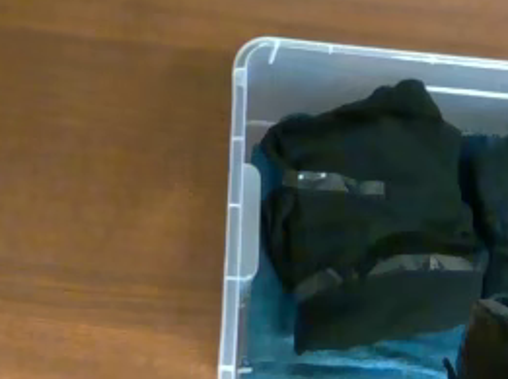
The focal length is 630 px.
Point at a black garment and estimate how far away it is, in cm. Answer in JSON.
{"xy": [372, 241], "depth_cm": 44.6}
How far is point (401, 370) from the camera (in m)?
0.433
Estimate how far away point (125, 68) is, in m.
0.634
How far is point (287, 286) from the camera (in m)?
0.472
